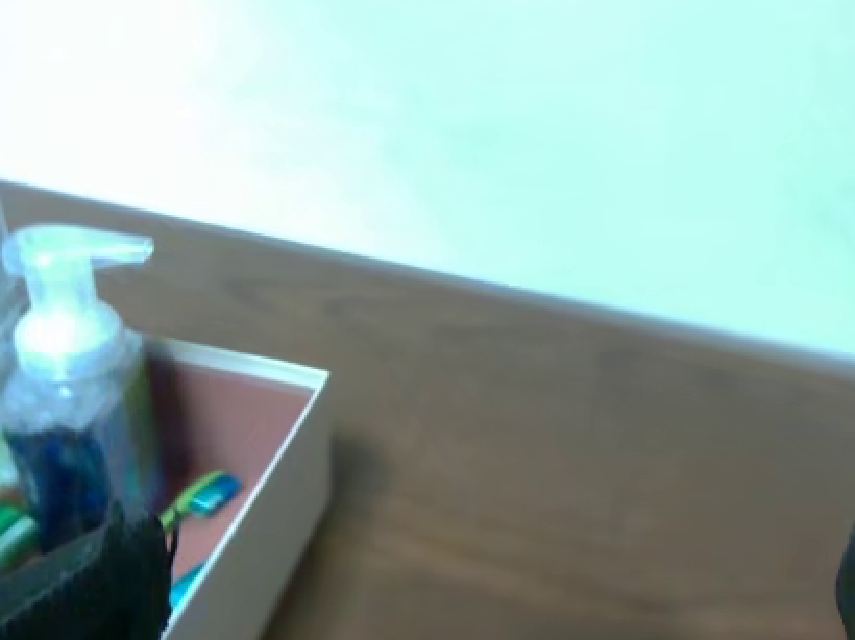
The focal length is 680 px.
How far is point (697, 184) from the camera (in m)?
0.57
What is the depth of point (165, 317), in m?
0.53
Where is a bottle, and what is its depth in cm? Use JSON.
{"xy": [76, 401], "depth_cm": 29.0}
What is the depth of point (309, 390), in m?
0.34
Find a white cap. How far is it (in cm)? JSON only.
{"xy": [71, 328], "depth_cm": 28.8}
